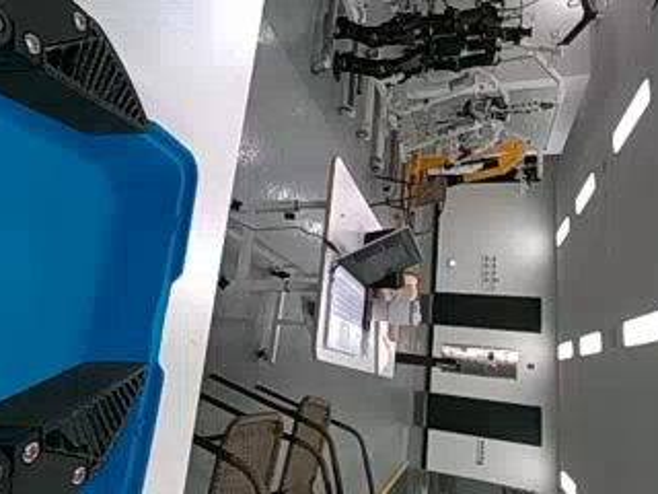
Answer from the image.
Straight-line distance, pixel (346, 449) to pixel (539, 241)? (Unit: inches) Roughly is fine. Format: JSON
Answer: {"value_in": 203}
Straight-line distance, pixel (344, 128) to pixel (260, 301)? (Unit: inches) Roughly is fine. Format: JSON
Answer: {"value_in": 76}
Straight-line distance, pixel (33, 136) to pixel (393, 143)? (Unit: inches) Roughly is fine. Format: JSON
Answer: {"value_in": 212}
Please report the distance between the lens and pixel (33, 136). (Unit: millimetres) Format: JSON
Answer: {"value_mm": 344}
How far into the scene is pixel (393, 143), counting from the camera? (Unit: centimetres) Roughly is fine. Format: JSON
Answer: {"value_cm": 551}
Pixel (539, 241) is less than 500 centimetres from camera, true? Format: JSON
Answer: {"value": false}
